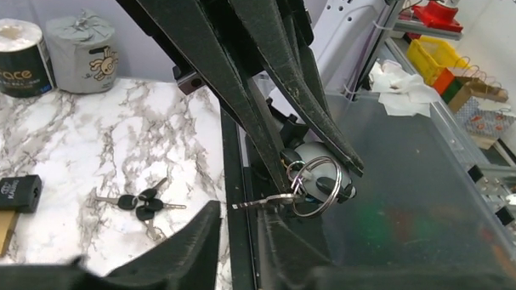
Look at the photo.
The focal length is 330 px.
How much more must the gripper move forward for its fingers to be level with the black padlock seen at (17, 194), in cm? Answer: 18.5 cm along the approach axis.
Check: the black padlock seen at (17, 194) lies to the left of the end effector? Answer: yes
